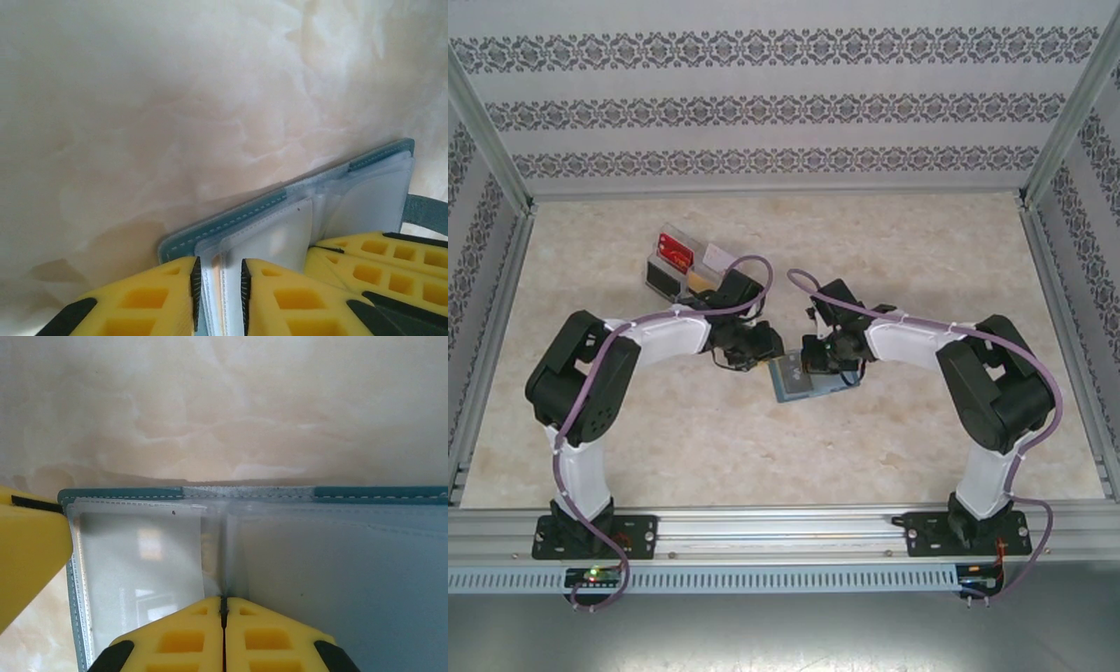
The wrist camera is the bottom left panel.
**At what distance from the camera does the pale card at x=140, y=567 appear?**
0.100 m

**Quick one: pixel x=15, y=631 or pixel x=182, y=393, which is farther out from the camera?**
Pixel x=15, y=631

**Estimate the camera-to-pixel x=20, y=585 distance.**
0.071 m

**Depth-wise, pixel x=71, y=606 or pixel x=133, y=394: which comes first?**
Pixel x=133, y=394

